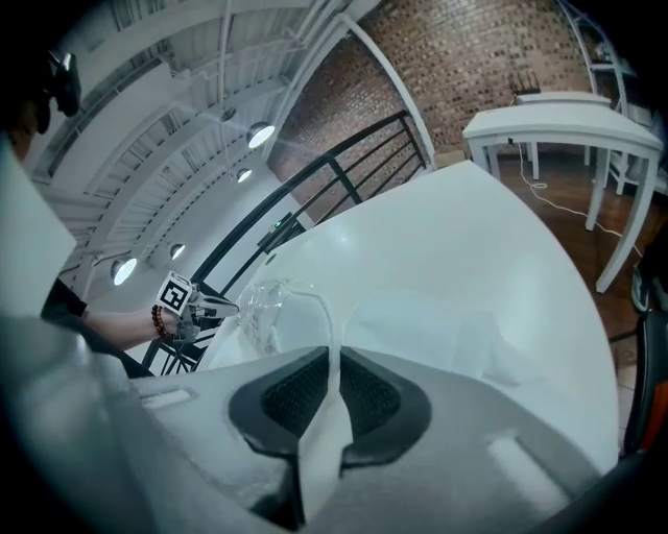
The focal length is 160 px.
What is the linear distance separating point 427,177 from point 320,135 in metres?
3.48

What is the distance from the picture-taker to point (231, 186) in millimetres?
4384

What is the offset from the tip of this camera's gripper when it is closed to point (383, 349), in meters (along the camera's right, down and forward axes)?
(0.055, 0.027, 0.035)

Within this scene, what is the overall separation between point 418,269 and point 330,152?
54.55 inches

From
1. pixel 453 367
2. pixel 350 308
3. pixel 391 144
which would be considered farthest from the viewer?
pixel 391 144

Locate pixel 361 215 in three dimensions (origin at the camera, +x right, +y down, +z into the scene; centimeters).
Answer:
(6.8, -13.4, 38.4)

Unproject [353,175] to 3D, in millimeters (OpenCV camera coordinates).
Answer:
(396, -1984, 3083)

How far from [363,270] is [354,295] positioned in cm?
4.6

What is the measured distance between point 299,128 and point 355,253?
4082mm

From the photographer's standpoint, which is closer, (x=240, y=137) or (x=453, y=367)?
(x=453, y=367)

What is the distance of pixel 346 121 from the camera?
2116mm

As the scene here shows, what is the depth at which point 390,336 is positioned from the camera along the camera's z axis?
0.15 meters

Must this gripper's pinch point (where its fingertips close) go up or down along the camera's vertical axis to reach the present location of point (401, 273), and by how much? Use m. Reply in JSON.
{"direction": "up", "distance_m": 0.046}

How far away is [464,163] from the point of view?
25.7cm

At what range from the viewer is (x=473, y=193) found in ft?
0.63

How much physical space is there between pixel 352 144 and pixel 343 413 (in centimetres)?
173.0

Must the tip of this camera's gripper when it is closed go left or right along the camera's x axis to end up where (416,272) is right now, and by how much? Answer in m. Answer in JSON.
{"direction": "right", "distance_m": 0.106}

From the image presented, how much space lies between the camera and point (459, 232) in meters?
0.17

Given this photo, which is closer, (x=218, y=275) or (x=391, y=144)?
(x=391, y=144)

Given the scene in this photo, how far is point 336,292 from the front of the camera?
0.25 meters

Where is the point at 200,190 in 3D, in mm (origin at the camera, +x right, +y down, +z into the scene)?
(-4139, -2412, 3708)

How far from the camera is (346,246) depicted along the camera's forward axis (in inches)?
12.84

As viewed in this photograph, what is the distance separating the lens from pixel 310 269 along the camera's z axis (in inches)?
13.90

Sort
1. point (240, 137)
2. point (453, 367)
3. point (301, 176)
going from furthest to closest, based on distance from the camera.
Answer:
point (240, 137) > point (301, 176) > point (453, 367)

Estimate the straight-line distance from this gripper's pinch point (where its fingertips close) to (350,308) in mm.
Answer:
103

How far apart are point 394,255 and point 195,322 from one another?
45.2 centimetres

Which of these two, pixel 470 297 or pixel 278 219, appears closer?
pixel 470 297
